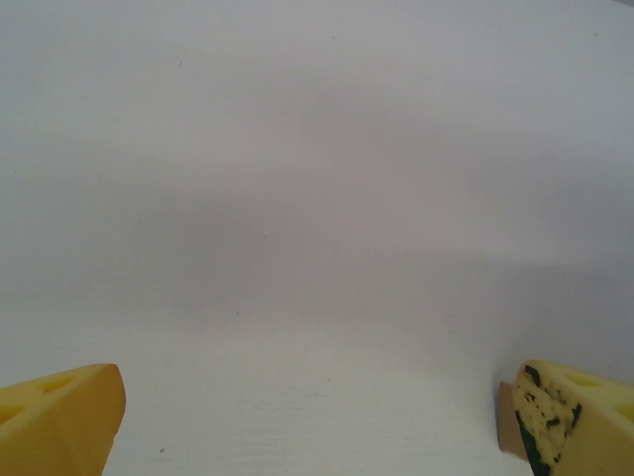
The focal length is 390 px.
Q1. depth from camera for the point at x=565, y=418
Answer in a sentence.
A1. Its depth is about 3.0 inches.

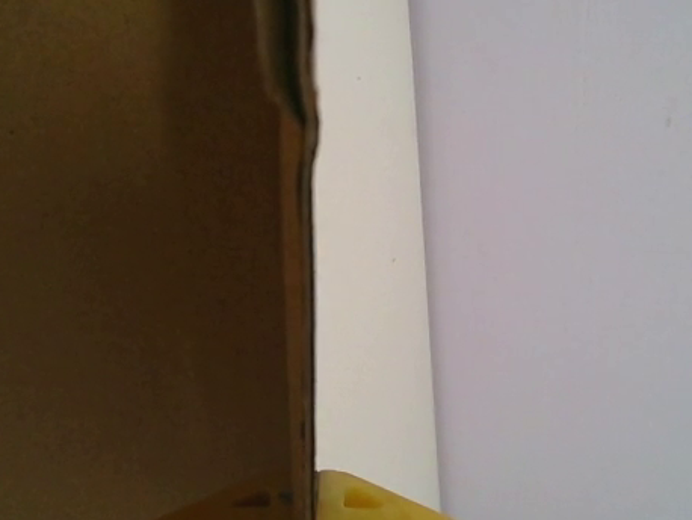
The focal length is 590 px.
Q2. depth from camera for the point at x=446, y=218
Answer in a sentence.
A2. Its depth is about 19.9 inches.

